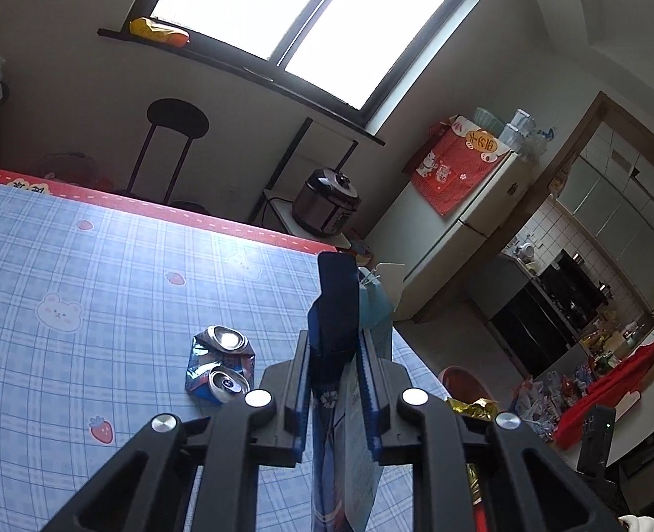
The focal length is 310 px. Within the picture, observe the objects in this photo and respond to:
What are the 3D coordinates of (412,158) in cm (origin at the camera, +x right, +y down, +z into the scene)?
(54.9, -69.8, 184.6)

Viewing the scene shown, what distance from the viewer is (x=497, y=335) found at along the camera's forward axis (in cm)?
307.5

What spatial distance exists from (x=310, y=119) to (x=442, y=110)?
3.015 feet

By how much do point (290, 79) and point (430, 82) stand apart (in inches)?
32.69

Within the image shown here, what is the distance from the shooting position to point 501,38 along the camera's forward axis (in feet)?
4.565

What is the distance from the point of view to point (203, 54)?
0.981m

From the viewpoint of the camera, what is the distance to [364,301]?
11.8 cm

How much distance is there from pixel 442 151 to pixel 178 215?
5.320ft

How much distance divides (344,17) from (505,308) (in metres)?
3.207

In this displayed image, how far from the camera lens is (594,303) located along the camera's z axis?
8.278 feet

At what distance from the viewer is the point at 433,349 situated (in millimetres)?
2164

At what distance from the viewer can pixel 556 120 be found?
1.517m

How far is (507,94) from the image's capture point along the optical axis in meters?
1.766

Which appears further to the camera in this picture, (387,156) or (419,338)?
(419,338)

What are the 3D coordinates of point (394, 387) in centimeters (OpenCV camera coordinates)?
(2.0, 3.6, 8.4)

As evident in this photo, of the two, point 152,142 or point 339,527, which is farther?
point 152,142

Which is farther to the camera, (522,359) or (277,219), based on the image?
(522,359)

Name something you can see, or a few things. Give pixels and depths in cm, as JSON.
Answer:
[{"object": "crushed blue drink can", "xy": [221, 364], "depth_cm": 35.4}, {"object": "flattened blue carton", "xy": [333, 468], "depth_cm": 9.6}]
